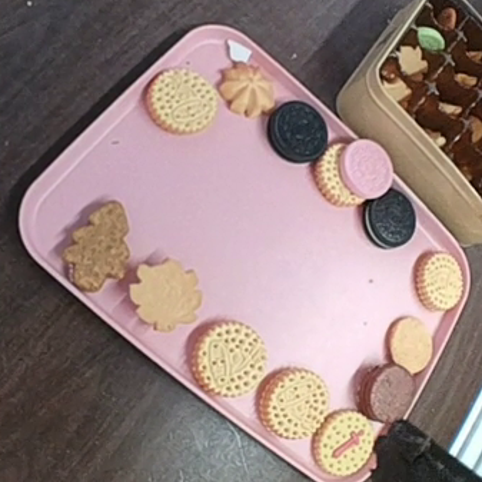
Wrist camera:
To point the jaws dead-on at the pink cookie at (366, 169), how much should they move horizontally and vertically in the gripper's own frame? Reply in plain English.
Aligning the claw with the pink cookie at (366, 169) in the end effector's frame takes 0.137 metres right and 0.027 metres down.
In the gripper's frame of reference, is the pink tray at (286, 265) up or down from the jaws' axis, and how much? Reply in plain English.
The up/down offset of the pink tray at (286, 265) from the tool axis, in gripper coordinates, is 0.083 metres down.
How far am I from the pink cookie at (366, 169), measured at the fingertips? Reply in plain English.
The distance separating the pink cookie at (366, 169) from the fingertips is 0.289 metres.
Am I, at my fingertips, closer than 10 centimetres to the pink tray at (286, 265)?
no
